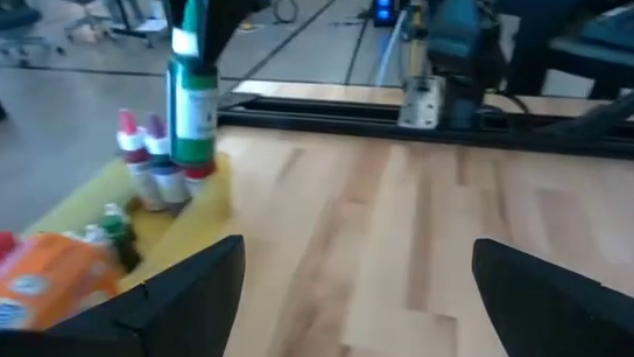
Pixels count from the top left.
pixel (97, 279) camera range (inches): 8.5
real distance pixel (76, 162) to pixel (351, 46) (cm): 246.7
